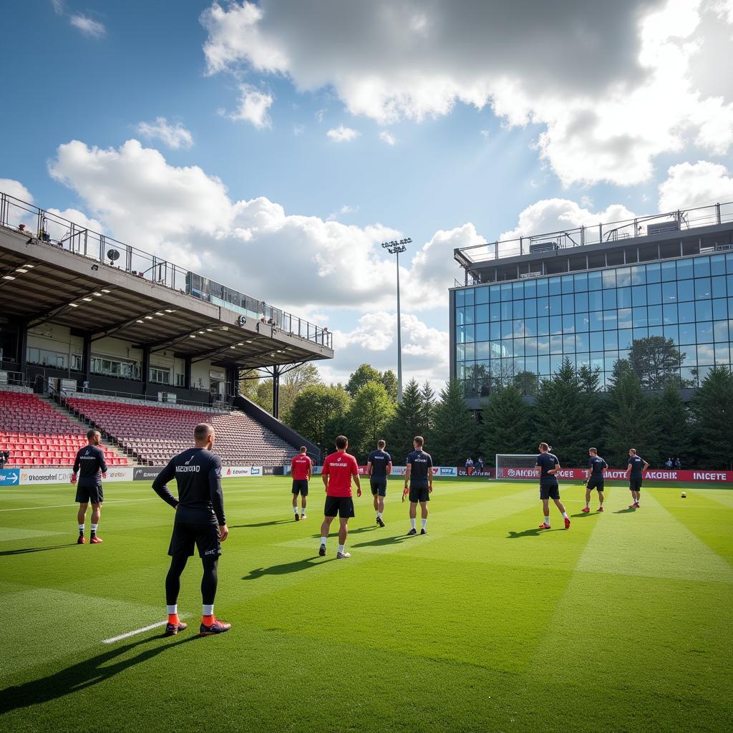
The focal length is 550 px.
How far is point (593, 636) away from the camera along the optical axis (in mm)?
5863

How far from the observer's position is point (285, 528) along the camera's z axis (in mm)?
13672

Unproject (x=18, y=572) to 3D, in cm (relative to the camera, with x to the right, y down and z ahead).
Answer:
(-539, 319, 854)

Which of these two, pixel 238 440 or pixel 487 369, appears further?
pixel 487 369

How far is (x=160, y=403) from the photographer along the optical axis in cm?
4619

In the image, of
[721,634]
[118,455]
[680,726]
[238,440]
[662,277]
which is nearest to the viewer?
[680,726]

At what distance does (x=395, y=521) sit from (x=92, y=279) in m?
25.3

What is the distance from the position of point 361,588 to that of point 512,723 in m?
3.88

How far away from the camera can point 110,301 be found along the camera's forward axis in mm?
36312

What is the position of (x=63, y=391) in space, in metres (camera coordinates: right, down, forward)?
(-21.18, 1.73, 38.53)

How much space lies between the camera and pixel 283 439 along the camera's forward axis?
54.3m

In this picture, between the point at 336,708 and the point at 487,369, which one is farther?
the point at 487,369

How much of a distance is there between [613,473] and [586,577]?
36.0 meters

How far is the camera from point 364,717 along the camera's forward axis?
4.10 meters

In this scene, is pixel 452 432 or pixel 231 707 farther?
pixel 452 432

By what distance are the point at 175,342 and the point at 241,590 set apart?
41.4m

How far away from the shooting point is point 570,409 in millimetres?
51094

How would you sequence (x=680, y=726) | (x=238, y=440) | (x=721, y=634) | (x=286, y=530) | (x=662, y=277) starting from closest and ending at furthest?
(x=680, y=726)
(x=721, y=634)
(x=286, y=530)
(x=238, y=440)
(x=662, y=277)

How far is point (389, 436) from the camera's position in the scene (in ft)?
195

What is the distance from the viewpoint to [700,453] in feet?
154

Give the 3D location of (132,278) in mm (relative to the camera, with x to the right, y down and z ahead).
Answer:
(-14463, -5426, 34125)

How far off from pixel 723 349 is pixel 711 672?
194 feet

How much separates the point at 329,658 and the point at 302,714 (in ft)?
3.50
